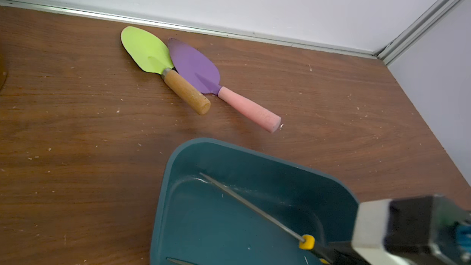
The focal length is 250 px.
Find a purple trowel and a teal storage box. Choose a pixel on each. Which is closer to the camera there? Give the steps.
Purple trowel: pixel (196, 68), depth ≈ 41.3 cm
Teal storage box: pixel (209, 231), depth ≈ 29.7 cm
Compare the depths: 29.7 < 41.3
Answer: teal storage box
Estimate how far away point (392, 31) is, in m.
0.639
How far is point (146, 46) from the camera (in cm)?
40.1
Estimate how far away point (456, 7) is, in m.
0.565
